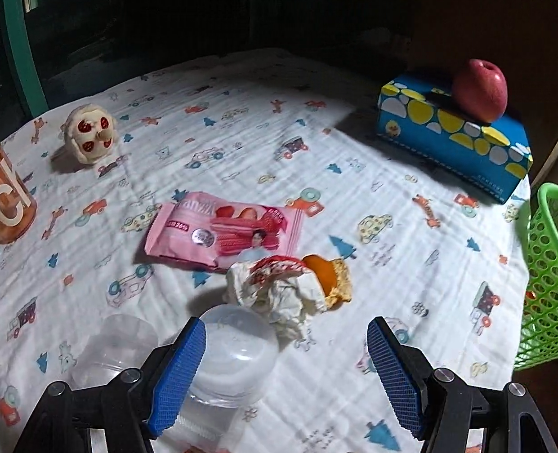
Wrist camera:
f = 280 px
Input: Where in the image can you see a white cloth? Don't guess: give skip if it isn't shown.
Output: <375, 196>
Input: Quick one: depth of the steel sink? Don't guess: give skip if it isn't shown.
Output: skip
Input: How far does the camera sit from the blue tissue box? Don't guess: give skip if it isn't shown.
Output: I'd estimate 29.3 centimeters.
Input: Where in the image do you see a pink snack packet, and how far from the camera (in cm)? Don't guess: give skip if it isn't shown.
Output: <225, 230>, 23.9 centimeters
